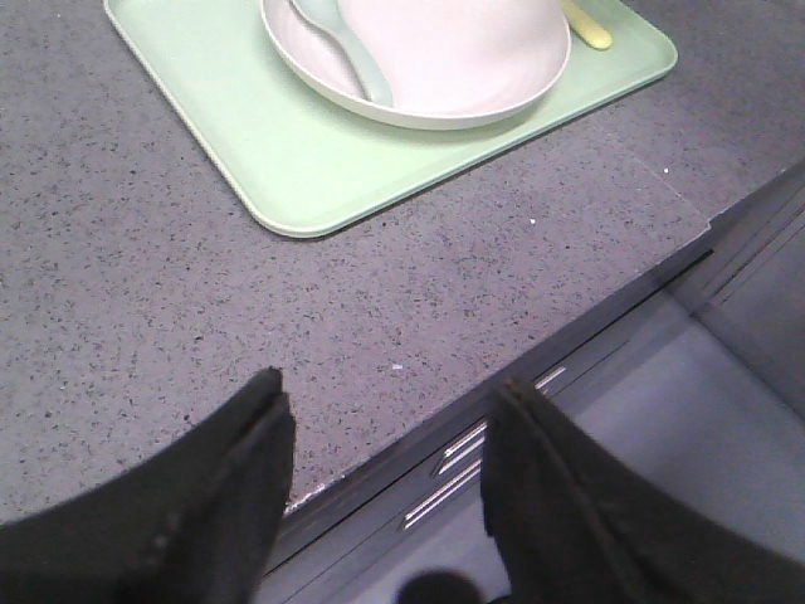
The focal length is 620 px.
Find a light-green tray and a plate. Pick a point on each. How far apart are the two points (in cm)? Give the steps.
Light-green tray: at (311, 166), depth ≈ 38.3 cm
Plate: at (466, 63), depth ≈ 45.7 cm
Gap in the image plane ≈ 13.6 cm
Depth gap = 45.7 − 38.3 = 7.4 cm
Total distance = √(gap in the image plane² + depth gap²) = √(13.6² + 7.4²) = 15.5 cm
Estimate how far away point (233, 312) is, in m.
0.323
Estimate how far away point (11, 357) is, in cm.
29.3
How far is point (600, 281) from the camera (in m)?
0.369
